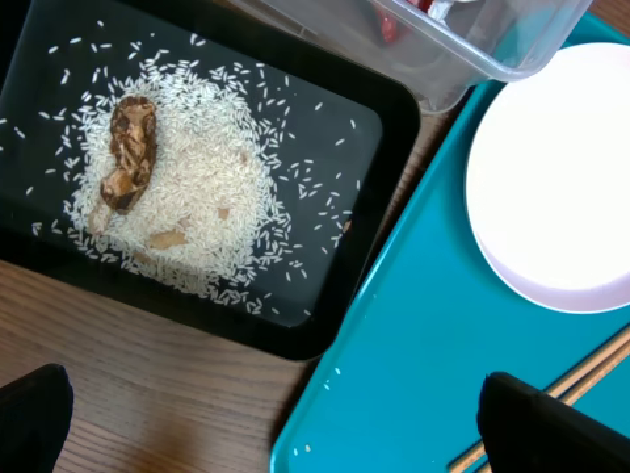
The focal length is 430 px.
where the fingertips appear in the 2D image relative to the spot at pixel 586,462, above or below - Above.
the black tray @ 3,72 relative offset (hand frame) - Left 176 millimetres, up 48 millimetres, forward 219 millimetres.
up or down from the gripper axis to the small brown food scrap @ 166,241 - Down.
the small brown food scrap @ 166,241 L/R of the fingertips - Left.
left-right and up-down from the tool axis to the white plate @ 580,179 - Right 223 millimetres, down 26 millimetres.
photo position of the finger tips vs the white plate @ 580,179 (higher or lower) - Lower.
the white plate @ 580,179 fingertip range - 319 millimetres.
